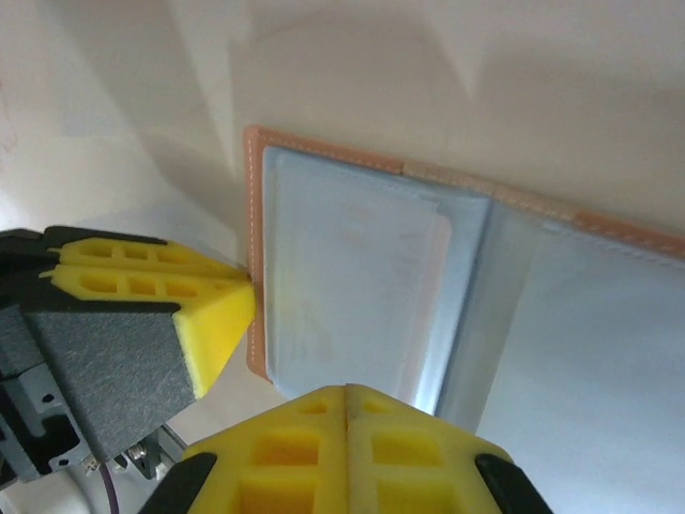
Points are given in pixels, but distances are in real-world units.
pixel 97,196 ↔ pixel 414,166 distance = 207 millimeters
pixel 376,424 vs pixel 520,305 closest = pixel 376,424
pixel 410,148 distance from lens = 110 millimeters
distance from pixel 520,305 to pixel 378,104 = 62 millimeters
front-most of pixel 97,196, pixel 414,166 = pixel 414,166
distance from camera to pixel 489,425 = 108 millimeters
